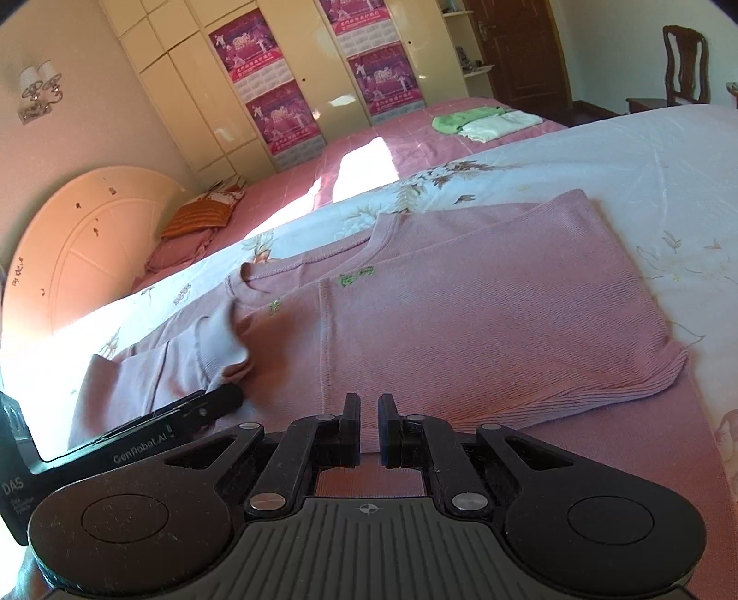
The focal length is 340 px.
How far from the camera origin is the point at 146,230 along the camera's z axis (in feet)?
5.032

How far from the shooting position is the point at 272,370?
257 millimetres

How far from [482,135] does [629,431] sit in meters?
1.178

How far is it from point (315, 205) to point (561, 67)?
112.27 inches

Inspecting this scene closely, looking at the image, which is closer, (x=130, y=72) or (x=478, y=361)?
(x=478, y=361)

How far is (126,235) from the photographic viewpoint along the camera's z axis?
137.3 cm

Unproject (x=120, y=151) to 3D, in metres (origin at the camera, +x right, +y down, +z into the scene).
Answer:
(-1.456, -0.978, 1.436)

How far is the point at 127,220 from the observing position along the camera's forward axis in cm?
139.4

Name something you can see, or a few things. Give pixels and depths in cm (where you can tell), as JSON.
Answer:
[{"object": "cream wardrobe wall", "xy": [198, 106], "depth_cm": 184.0}, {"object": "pale floral sheet", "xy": [645, 151]}, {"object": "sweater", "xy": [461, 300], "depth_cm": 23.3}]

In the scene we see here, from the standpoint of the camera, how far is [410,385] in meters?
0.203

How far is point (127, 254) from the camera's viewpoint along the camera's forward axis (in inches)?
53.76

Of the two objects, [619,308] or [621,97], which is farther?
[621,97]

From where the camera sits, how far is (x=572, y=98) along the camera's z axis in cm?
232.1

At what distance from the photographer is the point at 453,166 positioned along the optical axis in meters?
0.384

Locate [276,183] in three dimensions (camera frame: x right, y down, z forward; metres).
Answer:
(-0.510, -0.743, 1.729)

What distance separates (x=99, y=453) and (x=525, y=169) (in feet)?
1.454

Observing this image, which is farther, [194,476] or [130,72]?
[130,72]

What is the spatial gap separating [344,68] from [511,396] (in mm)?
2385
